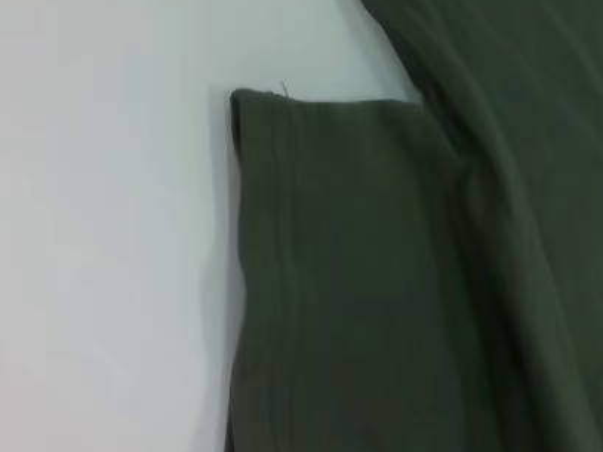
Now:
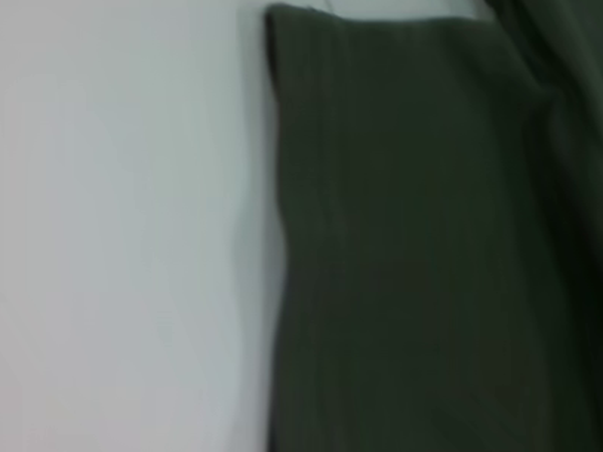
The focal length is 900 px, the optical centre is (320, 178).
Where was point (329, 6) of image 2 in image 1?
[285, 90]
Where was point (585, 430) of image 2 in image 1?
[492, 444]
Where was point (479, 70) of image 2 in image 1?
[408, 144]
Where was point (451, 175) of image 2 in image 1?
[384, 231]
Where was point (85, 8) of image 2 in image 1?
[83, 91]
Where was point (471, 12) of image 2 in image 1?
[402, 95]
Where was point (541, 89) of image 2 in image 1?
[459, 161]
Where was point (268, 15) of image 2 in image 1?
[234, 99]
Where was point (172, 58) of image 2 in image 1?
[154, 132]
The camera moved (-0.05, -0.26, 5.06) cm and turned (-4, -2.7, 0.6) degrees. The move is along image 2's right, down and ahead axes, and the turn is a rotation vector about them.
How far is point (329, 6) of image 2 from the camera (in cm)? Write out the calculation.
Same point in image 1: (285, 90)
Lens distortion: small
With the camera's turn undone = (285, 90) rotated by (4, 2.7, -0.6) degrees = (326, 26)
Parallax in y = 26 − 6 = 20 px
Pixels from centre = 26 − 178 = -152 px
Depth = (focal length × move down − pixels from centre × move ahead) / parallax = (900 × (-0.26) − (-152) × 5.06) / 20 = (-234 − (-769.12)) / 20 = 535.12 / 20 = 26.8 cm
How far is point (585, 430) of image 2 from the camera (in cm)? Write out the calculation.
Same point in image 1: (492, 444)
Lens distortion: small
With the camera's turn undone = (492, 444) rotated by (4, 2.7, -0.6) degrees = (535, 377)
Parallax in y = 377 − 430 = -53 px
Pixels from centre = 377 − 178 = 199 px
Depth = (focal length × move down − pixels from centre × move ahead) / parallax = (900 × (-0.26) − 199 × 5.06) / (-53) = (-234 − 1006.94) / (-53) = -1240.94 / (-53) = 23.4 cm
